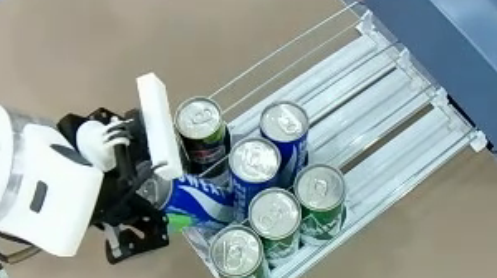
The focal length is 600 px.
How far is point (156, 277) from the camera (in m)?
0.70
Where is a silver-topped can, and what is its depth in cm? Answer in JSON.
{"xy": [274, 215], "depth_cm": 57.7}
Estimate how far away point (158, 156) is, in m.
0.40
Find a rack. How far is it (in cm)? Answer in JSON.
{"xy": [385, 124], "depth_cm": 76.1}
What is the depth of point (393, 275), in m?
0.70
